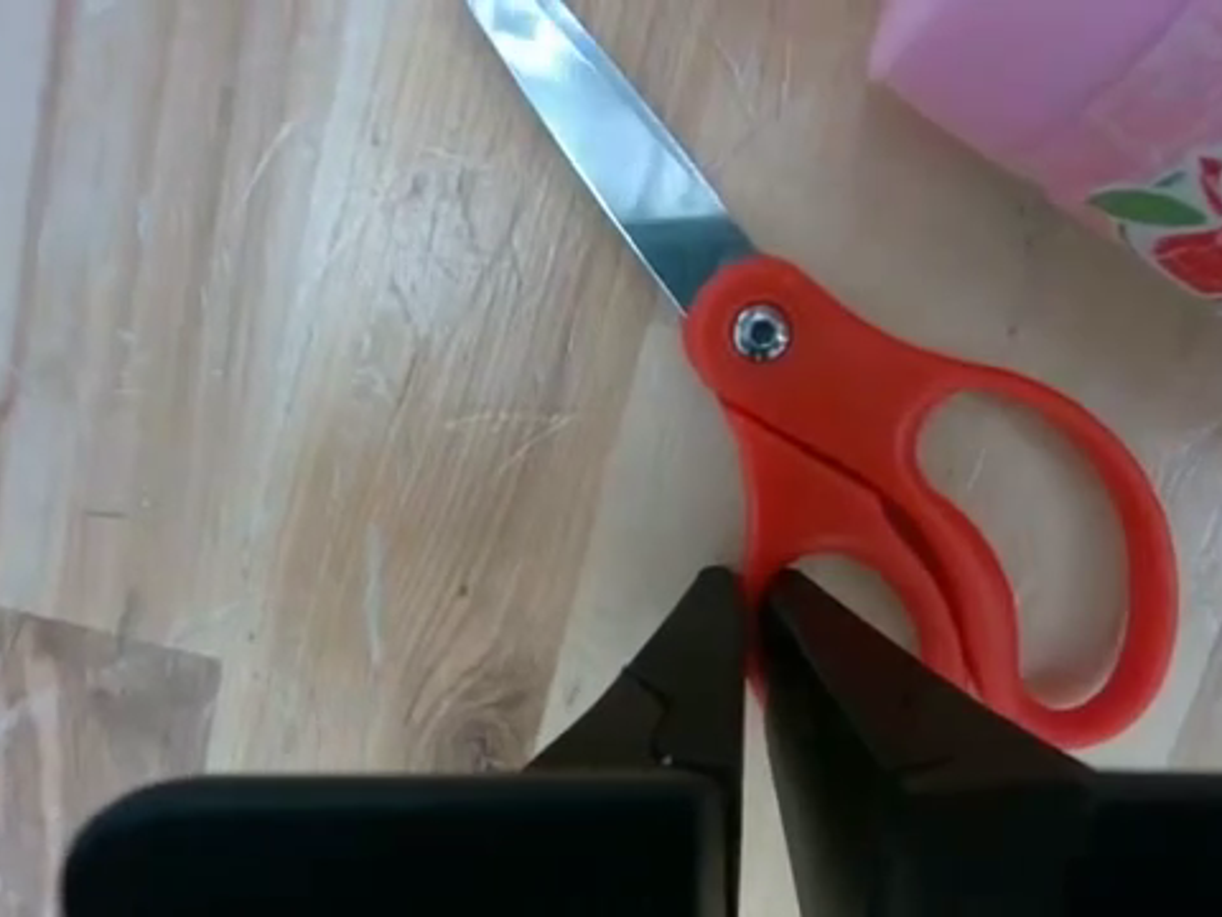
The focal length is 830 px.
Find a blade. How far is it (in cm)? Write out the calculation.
Position in the image: (630, 156)
Edge pixels: (572, 160), (646, 106)
Apparent span = √((646 − 572)² + (160 − 106)²) = 92 px
Real span ≈ 1.1 cm
Depth = focal length × real span ÷ apparent span = 830 × 1.1 ÷ 92 = 9.9 cm
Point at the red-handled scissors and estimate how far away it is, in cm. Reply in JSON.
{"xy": [826, 390], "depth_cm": 10.1}
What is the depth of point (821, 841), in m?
0.074
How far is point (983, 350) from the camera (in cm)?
10.5
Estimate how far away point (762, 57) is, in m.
0.098
